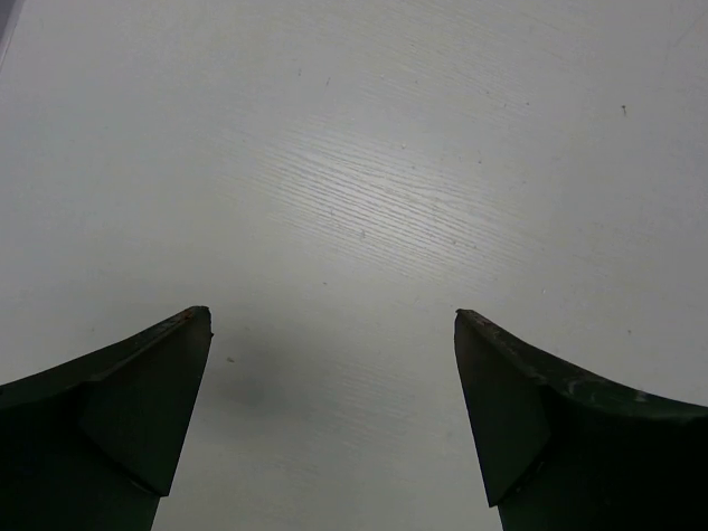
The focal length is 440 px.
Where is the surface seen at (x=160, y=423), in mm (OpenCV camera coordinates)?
(-50, 41, 111)

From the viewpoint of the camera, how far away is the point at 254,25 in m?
0.363

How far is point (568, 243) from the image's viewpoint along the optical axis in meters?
0.388

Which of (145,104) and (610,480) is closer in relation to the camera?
(610,480)

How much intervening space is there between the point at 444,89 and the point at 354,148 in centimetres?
9.3

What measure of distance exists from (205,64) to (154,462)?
339mm

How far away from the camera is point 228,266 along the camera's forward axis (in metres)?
0.364

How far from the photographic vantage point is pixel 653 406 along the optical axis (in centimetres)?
6.8

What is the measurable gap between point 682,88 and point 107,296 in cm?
53.1

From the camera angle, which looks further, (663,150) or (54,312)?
(663,150)

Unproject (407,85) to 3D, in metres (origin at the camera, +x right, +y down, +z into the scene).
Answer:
(0.046, -0.153, 0.373)

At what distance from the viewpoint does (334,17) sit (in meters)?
0.368

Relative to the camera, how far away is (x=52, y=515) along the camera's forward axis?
0.245 ft

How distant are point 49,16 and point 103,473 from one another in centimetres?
41.1

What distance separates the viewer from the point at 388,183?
1.226 feet

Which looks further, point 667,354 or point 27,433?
point 667,354

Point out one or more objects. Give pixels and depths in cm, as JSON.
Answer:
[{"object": "table", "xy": [332, 315], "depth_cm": 37.2}]

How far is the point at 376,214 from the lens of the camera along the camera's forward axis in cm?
37.3
